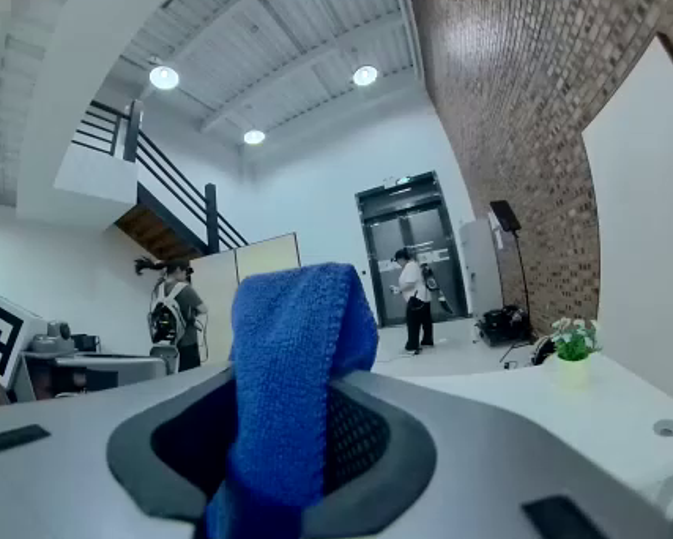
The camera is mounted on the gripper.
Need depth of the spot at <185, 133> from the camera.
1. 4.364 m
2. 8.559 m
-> 1
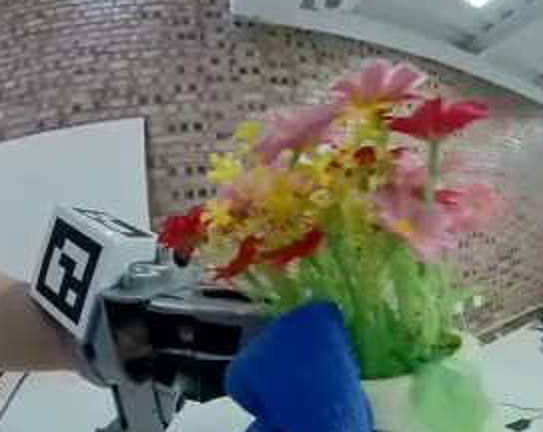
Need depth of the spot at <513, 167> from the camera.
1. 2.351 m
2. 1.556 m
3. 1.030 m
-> 1
